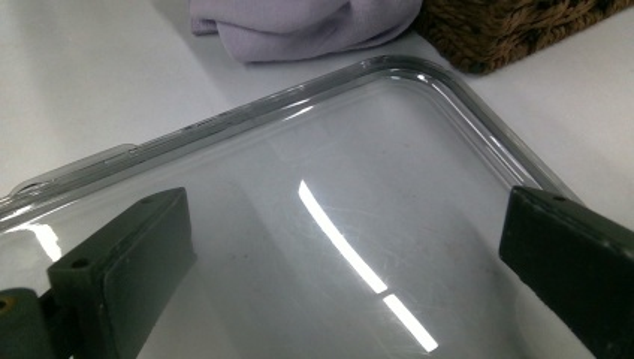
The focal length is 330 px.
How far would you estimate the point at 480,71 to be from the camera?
0.441ft

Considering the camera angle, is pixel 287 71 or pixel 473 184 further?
pixel 287 71

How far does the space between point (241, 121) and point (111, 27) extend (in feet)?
0.302

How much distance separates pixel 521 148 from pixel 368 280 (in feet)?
0.249

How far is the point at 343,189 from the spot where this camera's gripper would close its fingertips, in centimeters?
0.3

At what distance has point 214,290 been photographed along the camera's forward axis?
0.097 meters

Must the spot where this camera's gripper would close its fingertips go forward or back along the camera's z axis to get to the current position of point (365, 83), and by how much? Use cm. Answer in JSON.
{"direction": "forward", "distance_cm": 2.3}

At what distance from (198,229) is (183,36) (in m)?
0.098

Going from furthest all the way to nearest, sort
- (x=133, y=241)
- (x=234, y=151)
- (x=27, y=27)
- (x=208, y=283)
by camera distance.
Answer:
1. (x=27, y=27)
2. (x=234, y=151)
3. (x=208, y=283)
4. (x=133, y=241)

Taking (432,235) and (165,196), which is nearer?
(165,196)

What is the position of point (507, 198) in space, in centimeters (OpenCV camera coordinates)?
(6.6, 0.7, 11.1)

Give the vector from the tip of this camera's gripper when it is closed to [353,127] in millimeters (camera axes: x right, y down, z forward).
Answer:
(5, -26, 13)

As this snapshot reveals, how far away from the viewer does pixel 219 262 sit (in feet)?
0.333

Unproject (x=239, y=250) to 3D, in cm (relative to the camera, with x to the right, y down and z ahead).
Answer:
(-2.4, 2.3, 10.3)

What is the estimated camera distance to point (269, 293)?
0.318 feet

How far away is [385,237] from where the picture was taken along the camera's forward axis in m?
0.105

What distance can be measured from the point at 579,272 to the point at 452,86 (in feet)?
0.292

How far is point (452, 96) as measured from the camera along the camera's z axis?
131mm

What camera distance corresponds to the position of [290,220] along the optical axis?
4.25 inches

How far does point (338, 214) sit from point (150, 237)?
6.0 centimetres

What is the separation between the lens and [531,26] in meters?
0.124

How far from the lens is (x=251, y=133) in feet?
0.408

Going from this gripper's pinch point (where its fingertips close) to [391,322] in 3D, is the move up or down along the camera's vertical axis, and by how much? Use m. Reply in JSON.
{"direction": "down", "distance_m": 0.035}

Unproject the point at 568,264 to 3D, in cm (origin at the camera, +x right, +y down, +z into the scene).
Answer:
(5.2, 1.8, 6.6)

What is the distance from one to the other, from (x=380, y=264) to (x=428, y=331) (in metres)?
0.023

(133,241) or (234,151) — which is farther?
(234,151)

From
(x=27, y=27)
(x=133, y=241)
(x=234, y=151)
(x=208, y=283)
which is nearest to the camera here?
(x=133, y=241)
